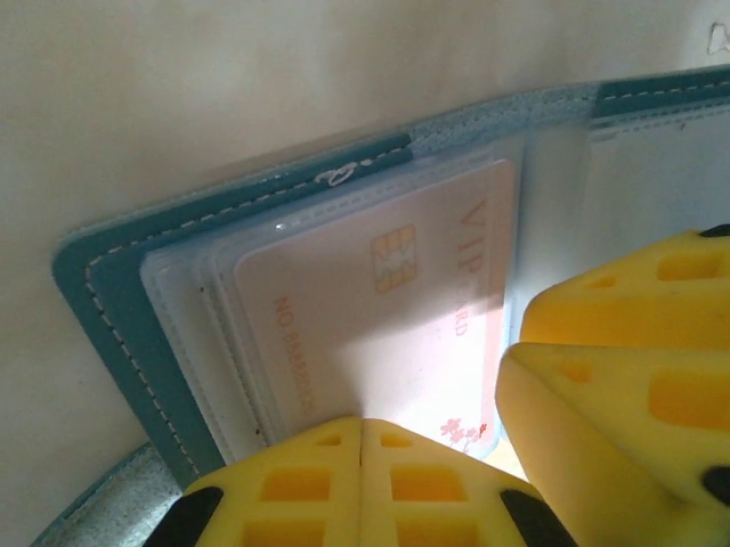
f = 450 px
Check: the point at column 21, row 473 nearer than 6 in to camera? yes
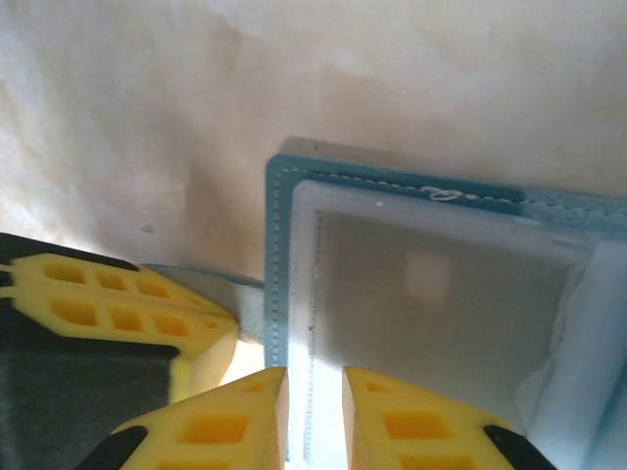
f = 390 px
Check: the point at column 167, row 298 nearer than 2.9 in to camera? no
